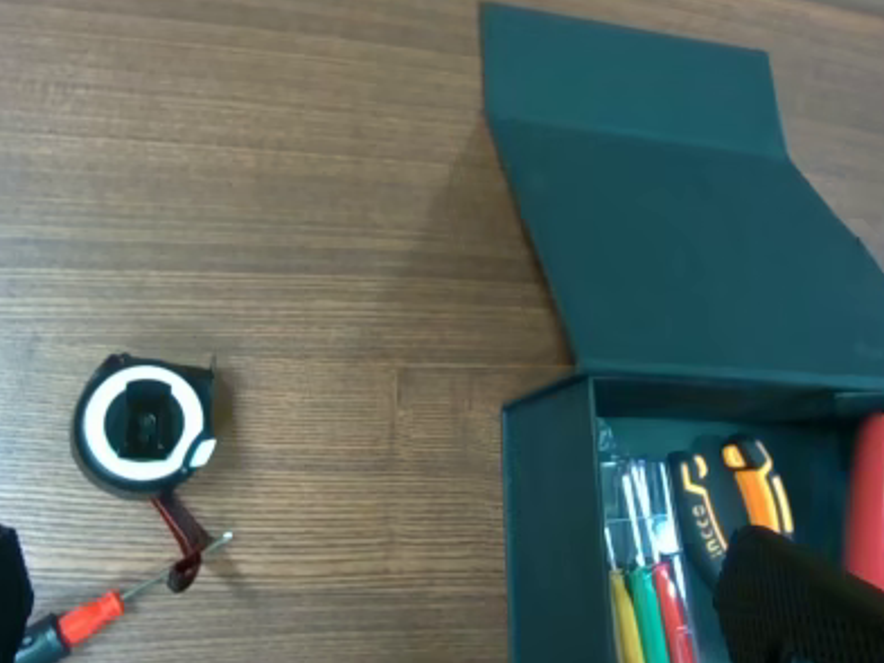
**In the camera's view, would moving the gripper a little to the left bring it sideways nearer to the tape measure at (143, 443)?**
Yes

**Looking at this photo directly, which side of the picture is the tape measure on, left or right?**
Left

